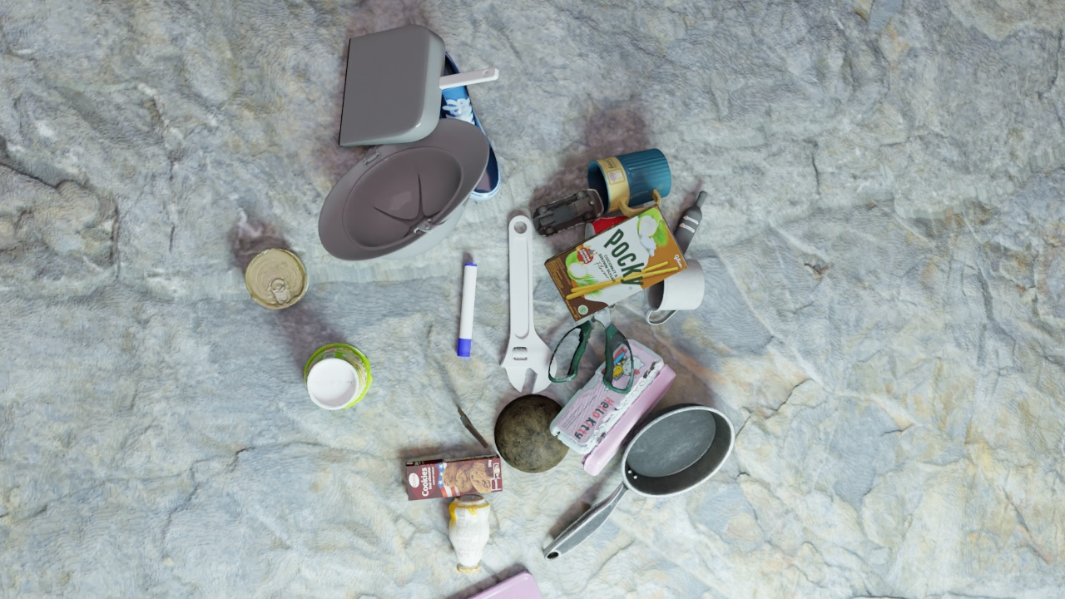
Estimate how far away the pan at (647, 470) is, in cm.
117.7
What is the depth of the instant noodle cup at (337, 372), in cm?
108.2
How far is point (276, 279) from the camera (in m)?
1.08
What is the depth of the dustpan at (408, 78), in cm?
106.3
